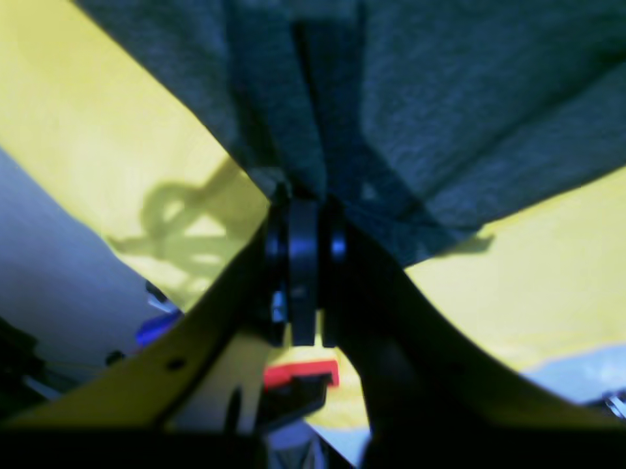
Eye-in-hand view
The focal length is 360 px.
What's the straight distance from point [201, 341] over to point [582, 206] (millimetres)? Tell me briefly.
Straight-line distance, point [201, 341] to point [582, 206]: 164 millimeters.

I'm trying to tell which is farther from the camera, point [491, 349] or point [165, 148]. Answer in a sentence.
Of point [491, 349] and point [165, 148], the camera is farther from point [491, 349].

Can you tell how far point [201, 341] is from the camera (millimetres)? Answer in a sentence.
In camera coordinates, point [201, 341] has a depth of 63 millimeters.

Tell me the depth offset from point [582, 206] to point [591, 283]. (Unit: millimetres) Answer in a sentence.
Depth-wise, point [591, 283] exceeds point [582, 206] by 35 millimeters.

camera to point [177, 301] distance pls
(Unit: millimetres) Answer in a sentence.
The camera sees point [177, 301] at a depth of 198 millimeters.

Is point [548, 258] nearer than 300 millimeters to the camera or not? Yes or no?
yes

How much is the distance from point [591, 283] to point [548, 258] (millimetres)? Answer in a sentence.
Point [591, 283] and point [548, 258] sit about 37 millimeters from each other.

